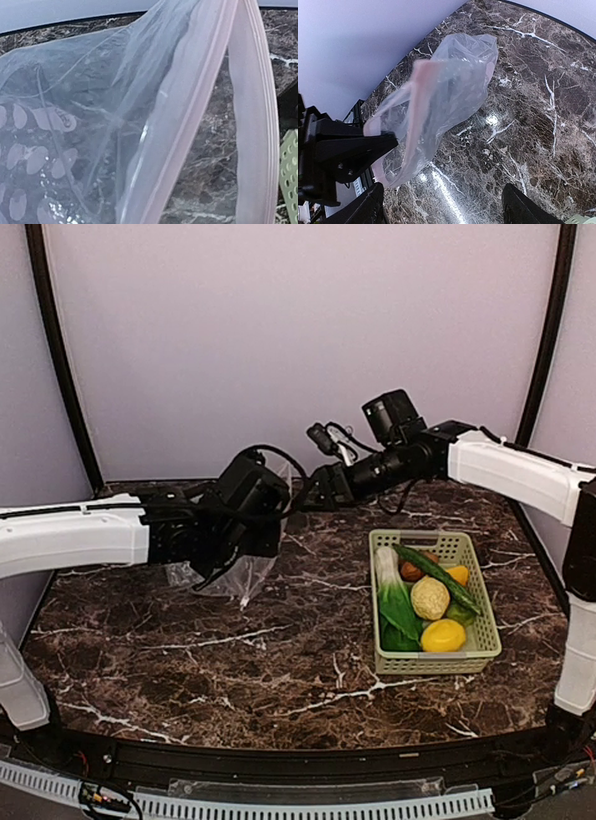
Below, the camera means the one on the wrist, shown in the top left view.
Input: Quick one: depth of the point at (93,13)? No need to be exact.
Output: 50 cm
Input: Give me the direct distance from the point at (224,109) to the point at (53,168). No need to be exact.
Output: 23 cm
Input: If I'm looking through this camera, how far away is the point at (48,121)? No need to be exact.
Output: 32 cm
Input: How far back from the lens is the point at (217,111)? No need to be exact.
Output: 38 cm
